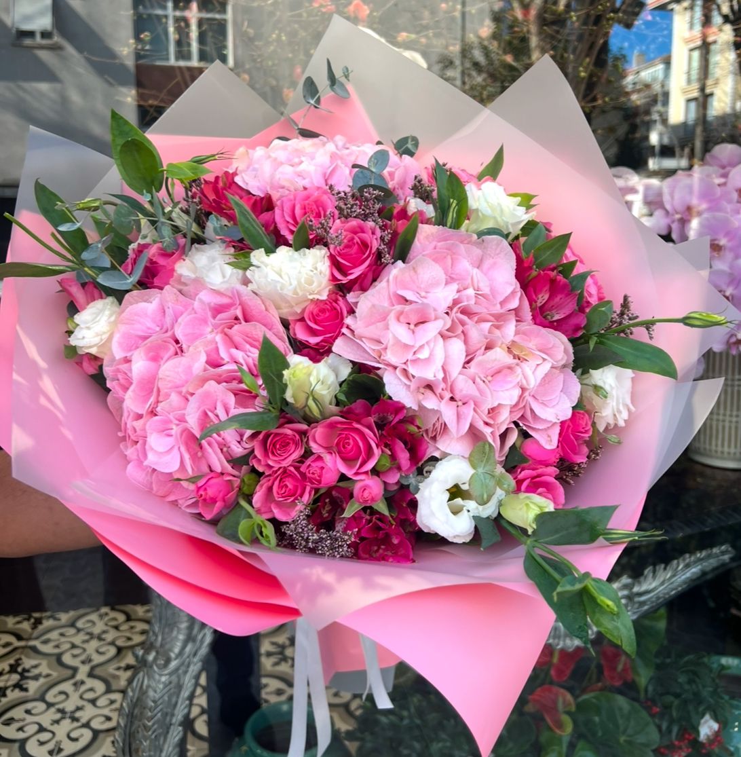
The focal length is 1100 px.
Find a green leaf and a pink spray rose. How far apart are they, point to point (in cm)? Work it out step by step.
Green leaf: at (564, 603), depth ≈ 67.6 cm
Pink spray rose: at (347, 445), depth ≈ 71.5 cm
Gap across the image ≈ 16.4 cm
Depth gap = 71.5 - 67.6 = 3.9 cm
Distance = sqrt(gap across the image^2 + depth gap^2) = sqrt(16.4^2 + 3.9^2) = 16.9 cm
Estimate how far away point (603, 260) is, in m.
0.88
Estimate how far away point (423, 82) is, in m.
0.93
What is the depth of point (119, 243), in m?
0.81
